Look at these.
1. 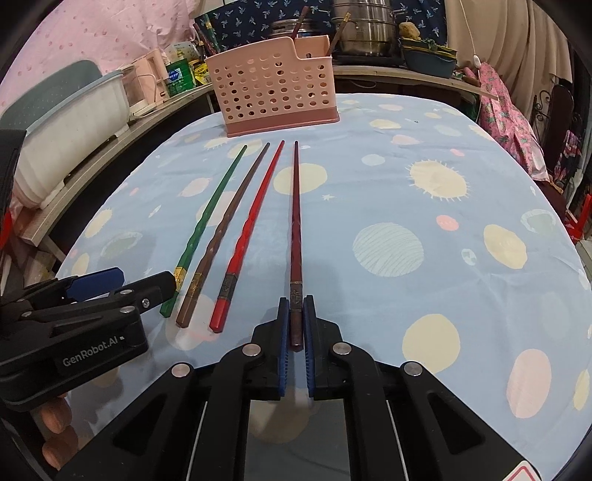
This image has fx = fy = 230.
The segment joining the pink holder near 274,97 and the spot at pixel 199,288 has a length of 28 cm.
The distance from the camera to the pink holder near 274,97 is 28 cm.
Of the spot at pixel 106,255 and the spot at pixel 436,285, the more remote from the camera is the spot at pixel 106,255.
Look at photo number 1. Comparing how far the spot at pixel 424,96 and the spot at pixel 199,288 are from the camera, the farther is the spot at pixel 424,96.
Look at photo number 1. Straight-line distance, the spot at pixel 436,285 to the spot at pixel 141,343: 16 cm.
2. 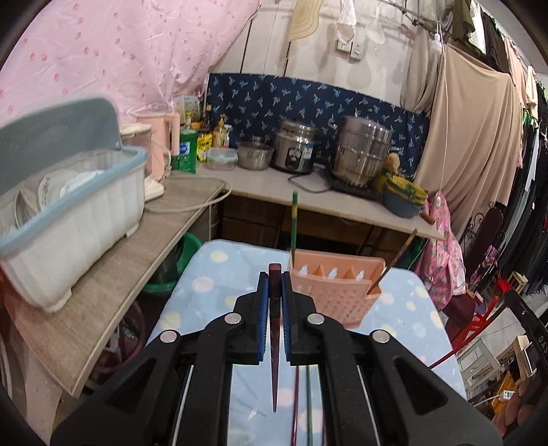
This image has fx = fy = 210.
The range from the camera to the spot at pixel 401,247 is 96 cm.
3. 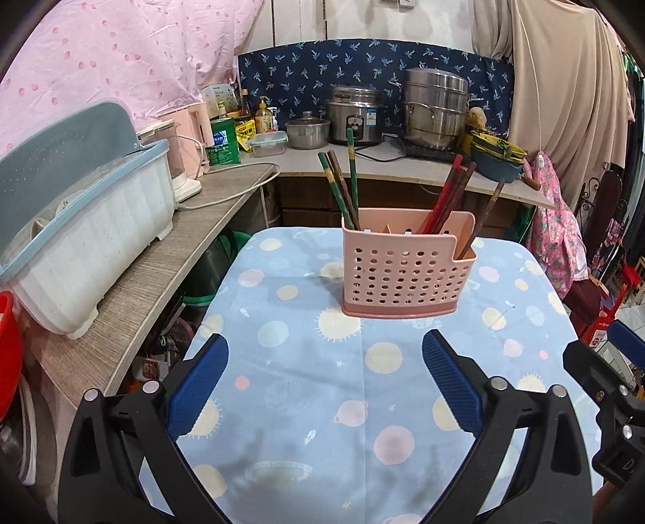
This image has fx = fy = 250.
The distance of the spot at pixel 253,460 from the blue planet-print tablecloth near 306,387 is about 12 cm.
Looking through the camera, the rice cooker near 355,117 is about 86 cm away.
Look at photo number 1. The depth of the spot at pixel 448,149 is 22 cm.
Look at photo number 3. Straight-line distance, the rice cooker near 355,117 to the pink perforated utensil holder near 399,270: 81 cm.
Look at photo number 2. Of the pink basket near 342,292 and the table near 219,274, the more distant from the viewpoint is the table.
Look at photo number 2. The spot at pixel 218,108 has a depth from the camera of 117 cm.
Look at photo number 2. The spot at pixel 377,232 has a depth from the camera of 95 cm.
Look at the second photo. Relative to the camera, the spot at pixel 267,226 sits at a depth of 98 cm.
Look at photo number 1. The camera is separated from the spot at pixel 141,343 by 8 cm.
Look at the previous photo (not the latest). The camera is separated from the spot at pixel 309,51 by 100 cm.
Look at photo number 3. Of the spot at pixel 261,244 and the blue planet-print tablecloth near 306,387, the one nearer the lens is the blue planet-print tablecloth near 306,387.
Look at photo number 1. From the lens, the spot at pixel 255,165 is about 24 cm away.
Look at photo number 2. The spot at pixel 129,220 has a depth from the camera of 38 cm.
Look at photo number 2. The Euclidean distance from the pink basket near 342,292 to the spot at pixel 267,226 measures 68 cm.
